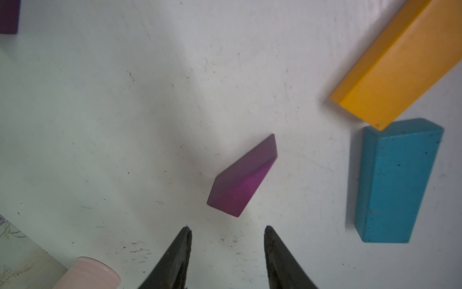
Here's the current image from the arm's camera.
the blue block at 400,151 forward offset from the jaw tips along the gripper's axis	18 mm
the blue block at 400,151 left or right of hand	right
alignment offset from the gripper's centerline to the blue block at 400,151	right 98 mm and up 42 mm
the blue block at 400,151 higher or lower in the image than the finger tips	higher
